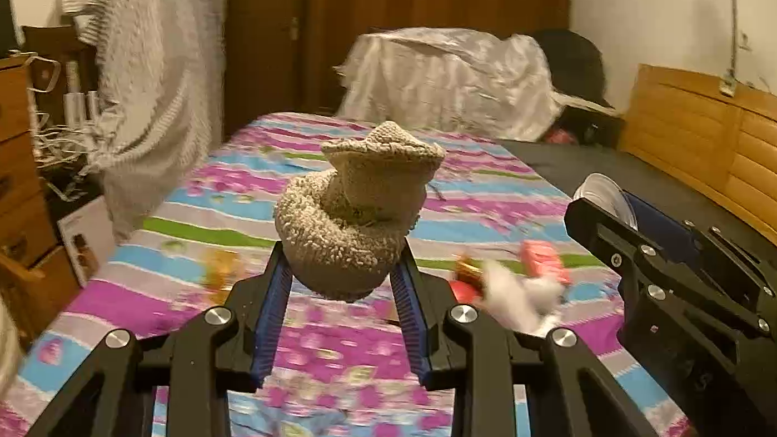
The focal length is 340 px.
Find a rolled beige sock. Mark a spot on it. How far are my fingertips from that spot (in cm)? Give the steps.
Where the fingertips would meet: at (341, 260), depth ≈ 13.1 cm
Rolled beige sock: at (355, 214), depth ≈ 10.5 cm
Forward = object depth - fingertip depth = 10.5 - 13.1 = -2.6 cm
Right of the fingertips ≈ 0.4 cm
Down from the fingertips ≈ -2.2 cm
Straight-line distance = √(forward² + right² + down²) = √((-2.6)² + 0.4² + (-2.2)²) = 3.4 cm
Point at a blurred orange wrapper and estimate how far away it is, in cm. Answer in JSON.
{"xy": [218, 267], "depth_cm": 38.0}
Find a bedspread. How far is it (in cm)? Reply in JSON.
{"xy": [340, 363], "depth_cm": 29.7}
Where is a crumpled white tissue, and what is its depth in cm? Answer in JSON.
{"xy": [523, 296], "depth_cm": 33.6}
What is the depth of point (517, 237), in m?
0.589
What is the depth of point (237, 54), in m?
2.496
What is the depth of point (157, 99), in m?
1.238
